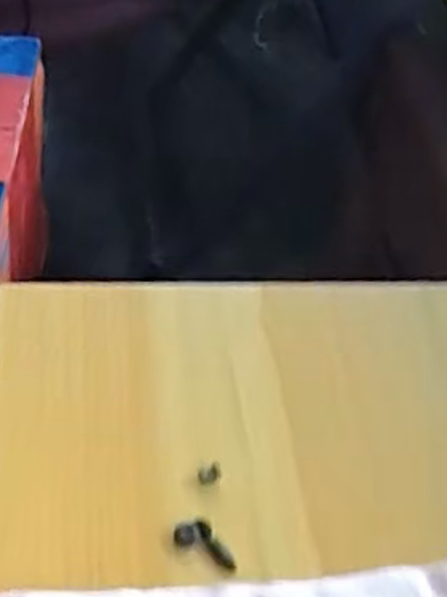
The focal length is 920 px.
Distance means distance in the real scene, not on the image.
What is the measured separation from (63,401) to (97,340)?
0.031 meters

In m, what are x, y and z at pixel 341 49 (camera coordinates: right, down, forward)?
(0.112, -0.235, 0.861)

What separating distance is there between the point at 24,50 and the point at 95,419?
0.870 feet

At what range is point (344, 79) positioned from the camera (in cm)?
87.3

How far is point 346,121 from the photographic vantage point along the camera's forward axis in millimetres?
897

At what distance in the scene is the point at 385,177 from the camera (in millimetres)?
885

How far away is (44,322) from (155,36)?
98.3cm

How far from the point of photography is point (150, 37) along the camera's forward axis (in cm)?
129.0

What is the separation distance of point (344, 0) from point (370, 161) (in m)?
0.164

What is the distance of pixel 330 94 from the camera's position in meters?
0.904

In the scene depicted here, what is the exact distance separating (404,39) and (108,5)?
0.292 metres

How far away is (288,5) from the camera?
1227 millimetres

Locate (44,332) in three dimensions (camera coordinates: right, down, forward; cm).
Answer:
(-7.6, 1.4, 39.1)

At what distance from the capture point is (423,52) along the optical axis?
2.627 ft

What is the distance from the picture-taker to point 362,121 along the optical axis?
876mm

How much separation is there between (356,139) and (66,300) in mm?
571

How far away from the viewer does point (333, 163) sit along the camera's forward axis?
0.935 m

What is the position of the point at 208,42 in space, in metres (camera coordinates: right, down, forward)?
(-0.021, -0.370, 1.305)
